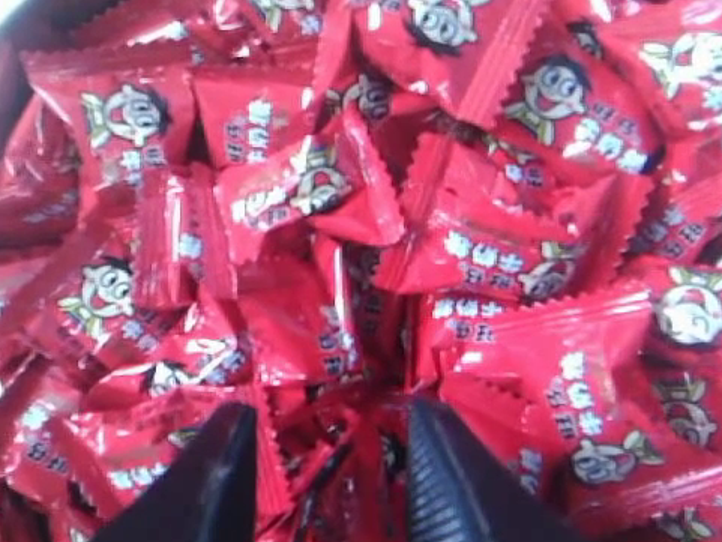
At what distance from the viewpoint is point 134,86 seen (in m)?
0.145

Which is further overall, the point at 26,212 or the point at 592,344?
the point at 26,212

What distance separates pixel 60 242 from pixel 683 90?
0.131 meters

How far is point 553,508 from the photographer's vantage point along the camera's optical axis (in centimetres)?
14.1

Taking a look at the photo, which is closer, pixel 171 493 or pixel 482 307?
pixel 171 493

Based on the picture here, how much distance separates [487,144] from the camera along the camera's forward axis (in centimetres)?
13.5

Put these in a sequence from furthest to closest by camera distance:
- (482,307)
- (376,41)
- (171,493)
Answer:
(482,307), (376,41), (171,493)

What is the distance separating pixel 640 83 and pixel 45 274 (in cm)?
11.9

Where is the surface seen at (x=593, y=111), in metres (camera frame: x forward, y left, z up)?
(0.134, -0.041, 0.028)

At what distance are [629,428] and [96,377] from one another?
0.103 m

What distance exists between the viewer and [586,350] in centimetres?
12.9

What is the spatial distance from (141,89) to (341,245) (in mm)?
51

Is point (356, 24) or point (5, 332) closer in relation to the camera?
point (356, 24)

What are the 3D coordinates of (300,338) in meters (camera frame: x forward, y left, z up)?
(0.133, 0.011, -0.012)

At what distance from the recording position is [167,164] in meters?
0.147

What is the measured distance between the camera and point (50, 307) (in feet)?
0.491

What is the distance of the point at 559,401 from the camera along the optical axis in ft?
0.431

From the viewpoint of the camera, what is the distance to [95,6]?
147mm

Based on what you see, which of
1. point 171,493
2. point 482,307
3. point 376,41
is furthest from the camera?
point 482,307

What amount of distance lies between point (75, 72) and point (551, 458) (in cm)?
11.6

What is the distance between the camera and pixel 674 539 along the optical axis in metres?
0.133

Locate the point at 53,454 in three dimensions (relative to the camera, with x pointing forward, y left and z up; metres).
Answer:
(0.144, 0.060, -0.036)
